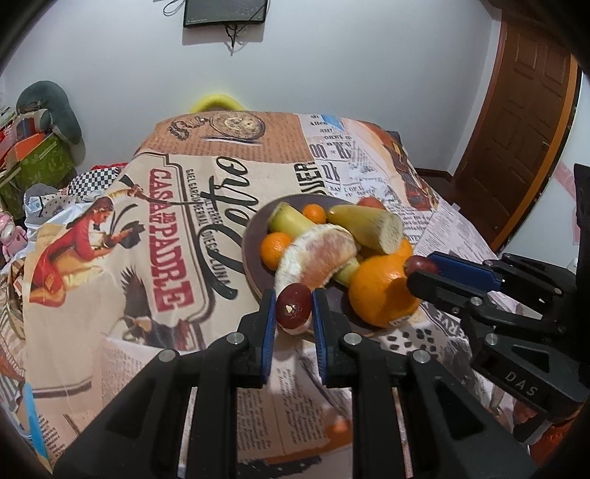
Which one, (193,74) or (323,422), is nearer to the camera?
(323,422)

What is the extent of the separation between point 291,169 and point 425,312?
316 mm

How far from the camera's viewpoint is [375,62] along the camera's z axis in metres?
1.005

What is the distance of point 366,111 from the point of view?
1.265 m

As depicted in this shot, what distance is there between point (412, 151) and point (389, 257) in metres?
1.822

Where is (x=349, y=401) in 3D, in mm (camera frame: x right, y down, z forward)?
(44, 136, 148)

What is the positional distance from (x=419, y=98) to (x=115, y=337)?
1.865 m

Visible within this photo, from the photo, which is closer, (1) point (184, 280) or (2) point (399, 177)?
(1) point (184, 280)

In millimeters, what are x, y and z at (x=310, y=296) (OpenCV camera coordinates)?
(8, 32, 118)

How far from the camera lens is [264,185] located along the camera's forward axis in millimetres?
352

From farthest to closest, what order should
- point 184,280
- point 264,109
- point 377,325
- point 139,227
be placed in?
point 264,109
point 139,227
point 184,280
point 377,325

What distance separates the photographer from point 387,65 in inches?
40.33

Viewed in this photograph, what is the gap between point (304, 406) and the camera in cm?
14.3

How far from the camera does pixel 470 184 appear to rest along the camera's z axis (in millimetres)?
1594

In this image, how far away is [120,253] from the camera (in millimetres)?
195

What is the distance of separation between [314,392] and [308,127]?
1.715 ft

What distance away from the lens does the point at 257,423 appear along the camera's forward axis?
0.420 ft

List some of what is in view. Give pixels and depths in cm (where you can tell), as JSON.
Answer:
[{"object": "wooden door", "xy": [523, 122]}, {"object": "cut banana", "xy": [368, 228], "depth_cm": 18.4}, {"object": "brown plate", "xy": [254, 235], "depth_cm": 23.2}, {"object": "small dark red grape", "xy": [294, 304], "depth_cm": 11.1}, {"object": "peeled grapefruit wedge", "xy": [316, 254], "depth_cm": 19.0}, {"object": "newspaper-print cloth", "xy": [177, 228], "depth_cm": 24.8}]
